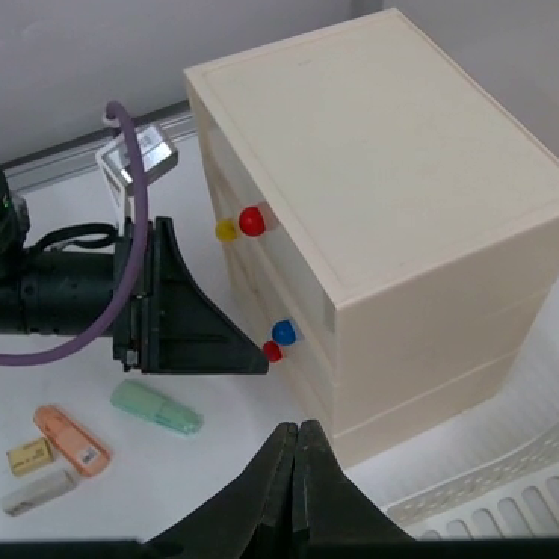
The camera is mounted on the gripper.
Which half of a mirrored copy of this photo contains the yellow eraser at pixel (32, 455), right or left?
right

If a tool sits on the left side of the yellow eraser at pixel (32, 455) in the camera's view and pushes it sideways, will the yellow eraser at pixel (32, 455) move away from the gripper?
no

